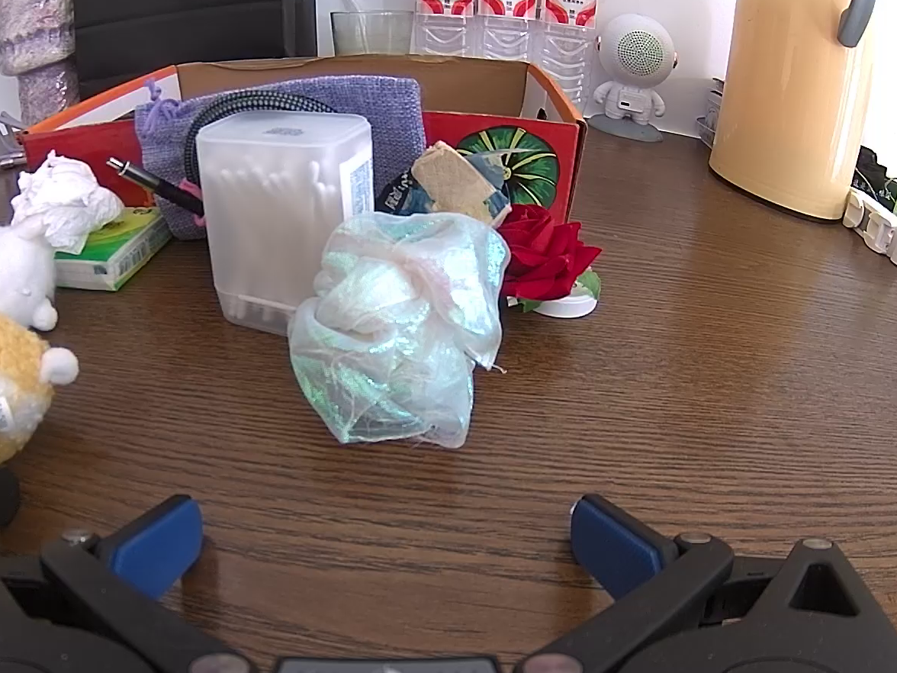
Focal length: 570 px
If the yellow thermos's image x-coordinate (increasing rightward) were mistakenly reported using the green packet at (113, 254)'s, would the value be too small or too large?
too small
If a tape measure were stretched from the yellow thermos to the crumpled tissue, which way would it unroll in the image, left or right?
left
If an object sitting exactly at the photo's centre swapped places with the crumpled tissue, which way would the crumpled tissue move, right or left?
right
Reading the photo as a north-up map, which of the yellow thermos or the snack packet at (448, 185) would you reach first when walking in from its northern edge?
the yellow thermos
